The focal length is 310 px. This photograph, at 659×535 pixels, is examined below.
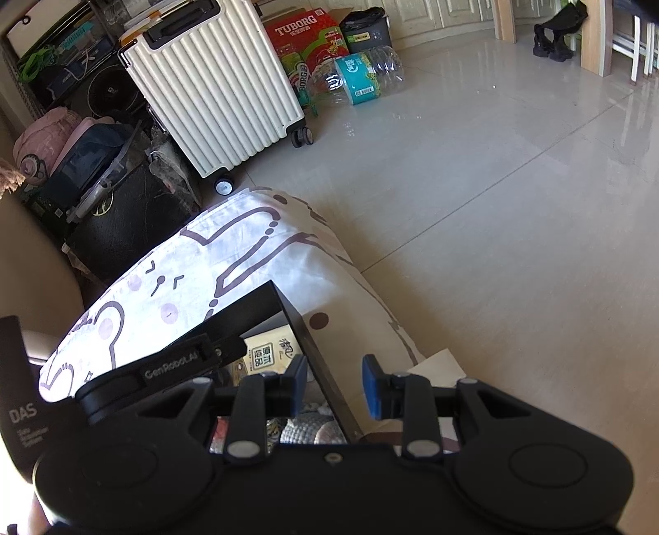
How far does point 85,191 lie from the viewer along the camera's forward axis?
63.0 centimetres

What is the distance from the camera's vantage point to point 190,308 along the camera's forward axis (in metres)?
0.373

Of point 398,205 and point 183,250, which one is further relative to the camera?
point 398,205

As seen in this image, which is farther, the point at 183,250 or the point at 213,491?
the point at 183,250

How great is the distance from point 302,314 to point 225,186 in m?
0.636

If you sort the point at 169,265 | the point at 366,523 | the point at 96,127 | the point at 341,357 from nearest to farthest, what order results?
the point at 366,523
the point at 341,357
the point at 169,265
the point at 96,127

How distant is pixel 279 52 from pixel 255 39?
32.9cm

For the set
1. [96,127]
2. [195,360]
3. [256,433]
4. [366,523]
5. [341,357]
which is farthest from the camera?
[96,127]

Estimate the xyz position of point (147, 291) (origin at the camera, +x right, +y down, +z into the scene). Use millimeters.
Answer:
(-303, 10, 426)

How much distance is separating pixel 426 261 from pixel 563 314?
0.253m

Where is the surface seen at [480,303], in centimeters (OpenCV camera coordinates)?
(22.6, 2.8, 44.4)

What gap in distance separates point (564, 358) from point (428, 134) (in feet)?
2.020

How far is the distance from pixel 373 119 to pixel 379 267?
53.0cm

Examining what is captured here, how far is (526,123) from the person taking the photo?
631 millimetres

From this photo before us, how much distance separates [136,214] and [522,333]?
35.00 inches

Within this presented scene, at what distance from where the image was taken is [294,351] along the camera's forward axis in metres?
0.263

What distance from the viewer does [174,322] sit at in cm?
36.9

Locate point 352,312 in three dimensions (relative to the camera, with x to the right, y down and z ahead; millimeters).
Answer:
(17, 28, 317)

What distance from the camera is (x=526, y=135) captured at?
1.984 feet

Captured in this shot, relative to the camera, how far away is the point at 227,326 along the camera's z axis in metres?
0.278

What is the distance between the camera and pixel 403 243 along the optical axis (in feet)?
1.792

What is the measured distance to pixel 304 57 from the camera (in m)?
0.861

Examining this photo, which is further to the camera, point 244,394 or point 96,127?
point 96,127
